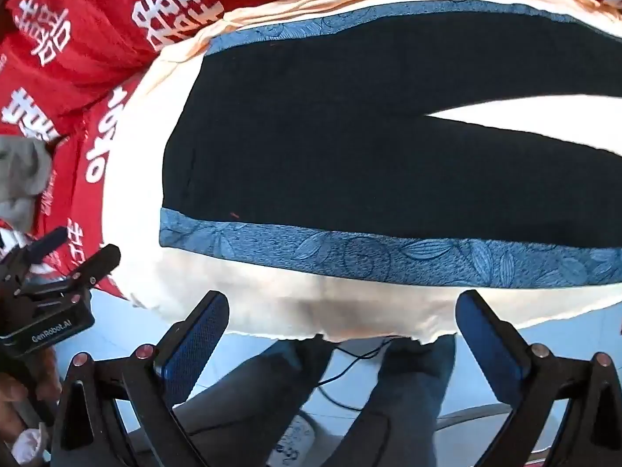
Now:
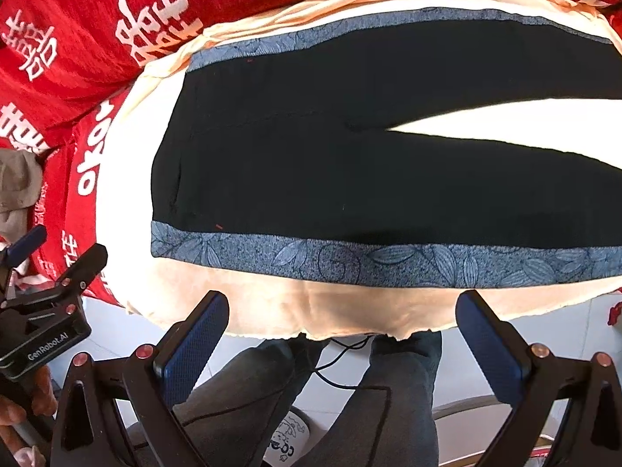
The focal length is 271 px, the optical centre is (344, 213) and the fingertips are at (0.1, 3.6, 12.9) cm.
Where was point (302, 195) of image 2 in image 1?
[329, 183]
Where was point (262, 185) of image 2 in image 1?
[284, 172]
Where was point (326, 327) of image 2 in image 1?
[346, 327]
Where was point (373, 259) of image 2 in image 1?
[405, 254]
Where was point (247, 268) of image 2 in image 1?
[264, 261]
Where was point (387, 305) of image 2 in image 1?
[415, 305]
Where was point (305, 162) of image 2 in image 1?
[333, 148]
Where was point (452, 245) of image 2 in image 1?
[490, 240]
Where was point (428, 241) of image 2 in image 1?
[465, 235]
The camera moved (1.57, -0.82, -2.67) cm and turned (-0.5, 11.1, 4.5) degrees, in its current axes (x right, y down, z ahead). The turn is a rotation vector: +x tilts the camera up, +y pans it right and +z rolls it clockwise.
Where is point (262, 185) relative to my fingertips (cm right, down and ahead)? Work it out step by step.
Same point in image 1: (284, 172)
Lens distortion: too large to triangulate
Estimated depth ~ 33.4 cm
Right of the camera ~ -10.5 cm
Down from the camera ~ -3.6 cm
Offset = (right, down, depth) - fingertips = (-10.5, -3.6, 33.4) - (0.1, 3.6, 12.9) = (-10.6, -7.2, 20.5) cm
Between the fingers? no
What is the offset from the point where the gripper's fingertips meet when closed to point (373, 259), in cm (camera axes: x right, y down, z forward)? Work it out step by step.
Same point in image 1: (405, 254)
Lens distortion: too large to triangulate
Estimated depth ~ 30.0 cm
Right of the camera = (x - centre x) * depth / focal length = (373 - 344) * 30.0 / 271 = 3.2 cm
Down from the camera = (y - centre y) * depth / focal length = (259 - 213) * 30.0 / 271 = 5.1 cm
Offset = (right, down, depth) - fingertips = (3.2, 5.1, 30.0) - (0.1, 3.6, 12.9) = (3.1, 1.5, 17.1) cm
Between the fingers? no
